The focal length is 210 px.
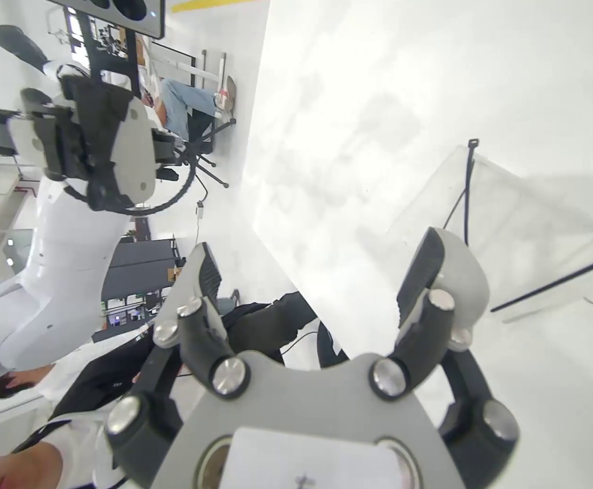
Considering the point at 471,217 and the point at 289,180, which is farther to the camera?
the point at 289,180

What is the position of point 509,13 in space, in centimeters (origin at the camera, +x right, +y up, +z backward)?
(13.7, 14.9, -11.1)

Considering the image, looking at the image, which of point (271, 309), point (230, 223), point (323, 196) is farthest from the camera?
point (230, 223)

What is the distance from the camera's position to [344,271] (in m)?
0.248

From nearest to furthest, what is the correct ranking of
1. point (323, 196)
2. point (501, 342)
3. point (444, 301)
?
point (444, 301) → point (501, 342) → point (323, 196)

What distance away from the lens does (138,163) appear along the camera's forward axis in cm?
13.4

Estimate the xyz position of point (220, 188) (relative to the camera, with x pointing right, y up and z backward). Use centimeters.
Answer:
(-94.6, 71.5, -267.7)

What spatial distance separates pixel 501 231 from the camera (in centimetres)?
13.2

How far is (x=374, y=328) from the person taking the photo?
224mm

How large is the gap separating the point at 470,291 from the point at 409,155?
14.4 centimetres

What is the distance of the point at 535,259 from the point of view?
12.1 cm

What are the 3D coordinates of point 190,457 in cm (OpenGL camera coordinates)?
(-2.3, -4.7, -5.4)

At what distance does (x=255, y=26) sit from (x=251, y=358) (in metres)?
2.374

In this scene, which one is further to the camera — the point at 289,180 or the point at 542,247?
the point at 289,180

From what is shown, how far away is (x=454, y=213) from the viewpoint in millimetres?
152

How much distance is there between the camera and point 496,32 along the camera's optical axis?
4.62 inches

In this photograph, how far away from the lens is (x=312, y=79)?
252 millimetres

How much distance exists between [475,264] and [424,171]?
12.1 centimetres

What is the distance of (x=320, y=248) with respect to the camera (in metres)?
0.276

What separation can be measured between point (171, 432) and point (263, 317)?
0.739 metres

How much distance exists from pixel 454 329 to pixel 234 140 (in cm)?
246.8

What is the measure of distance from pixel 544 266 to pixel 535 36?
141 millimetres
